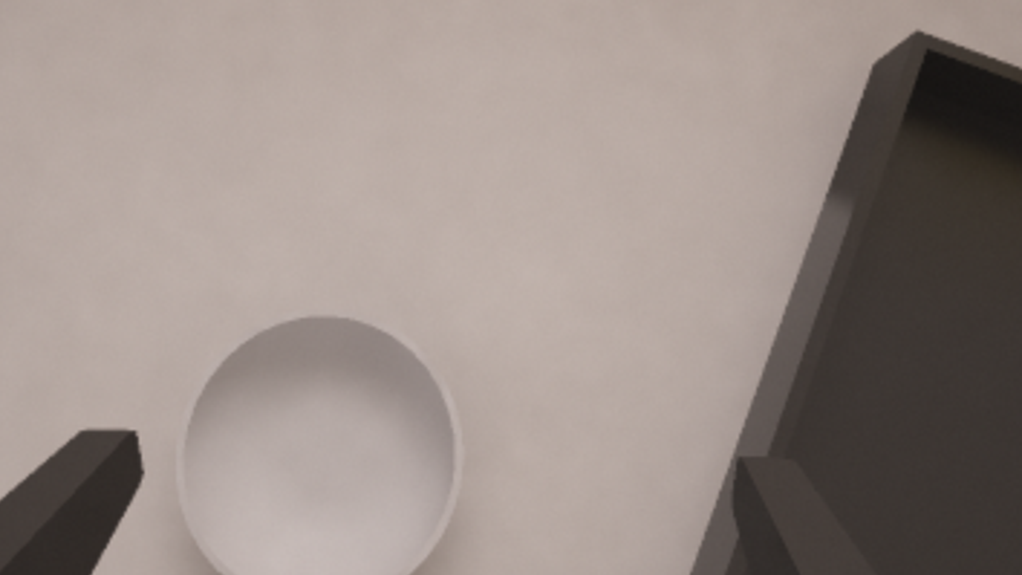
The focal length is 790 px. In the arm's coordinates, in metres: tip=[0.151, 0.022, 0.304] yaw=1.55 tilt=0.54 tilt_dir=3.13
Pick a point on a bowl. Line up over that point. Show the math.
Bowl: at (319, 460)
Going straight down, the gripper lands at: (486, 382)
Gap right in the image ≈ -0.066 m
Gap up in the image ≈ -0.034 m
Image right, in the arm's axes = (cos(yaw), sin(yaw)) = (cos(1.55), sin(1.55)) = (0.021, 1.000)
Image up, in the arm's axes = (-sin(yaw), cos(yaw)) = (-1.000, 0.021)
Move = gap right × image right + gap up × image up = -0.066 × (0.021, 1.000) + (-0.034) × (-1.000, 0.021) = (0.033, -0.067) m
New position = tip + move = (0.151, 0.022) + (0.033, -0.067) = (0.184, -0.045) m
Distance to move = √(0.033² + (-0.067)²) = 0.075 m
Lined up to begin with (within 0.02 m)? 0.075 ≥ 0.02, so no
